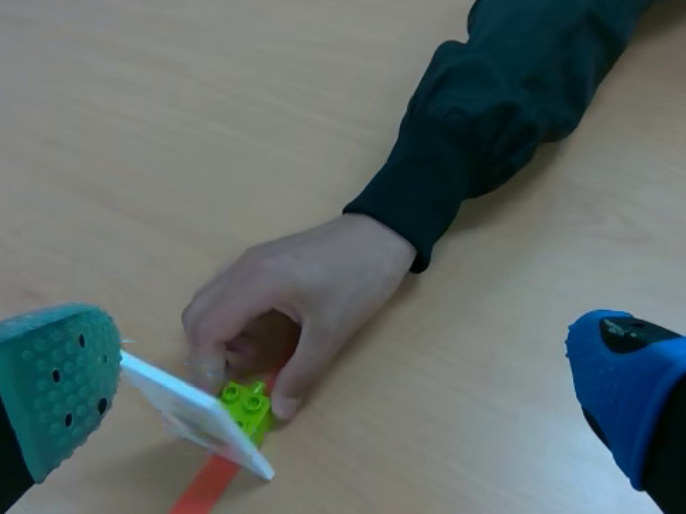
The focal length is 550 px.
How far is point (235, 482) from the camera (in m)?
0.319
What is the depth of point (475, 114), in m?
0.342
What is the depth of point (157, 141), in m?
0.484
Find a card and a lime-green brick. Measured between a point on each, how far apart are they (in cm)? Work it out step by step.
Card: at (197, 411), depth ≈ 25.9 cm
Lime-green brick: at (244, 409), depth ≈ 32.6 cm
Offset across the image ≈ 1.1 cm
Depth offset = 32.6 - 25.9 = 6.7 cm
Total distance = √(offset across the image² + depth offset²) = √(1.1² + 6.7²) = 6.8 cm
